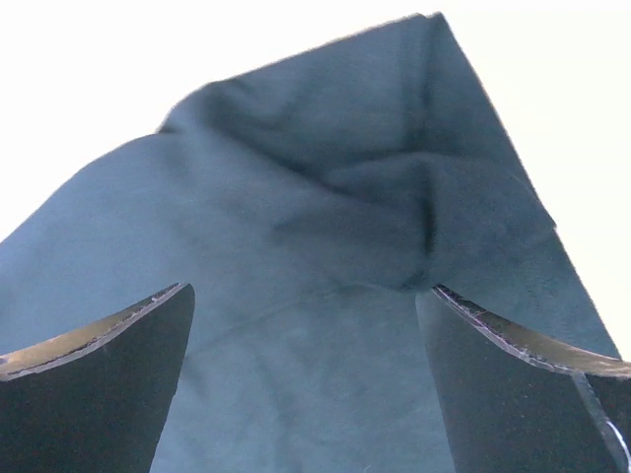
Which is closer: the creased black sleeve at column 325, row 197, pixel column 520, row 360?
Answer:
Pixel column 520, row 360 is closer.
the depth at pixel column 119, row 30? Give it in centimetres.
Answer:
About 18 centimetres from the camera.
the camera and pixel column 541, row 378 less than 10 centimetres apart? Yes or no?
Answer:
yes
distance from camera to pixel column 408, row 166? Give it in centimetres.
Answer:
Around 17 centimetres.
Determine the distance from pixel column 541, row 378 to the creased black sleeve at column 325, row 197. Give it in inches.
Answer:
They're about 5 inches apart.
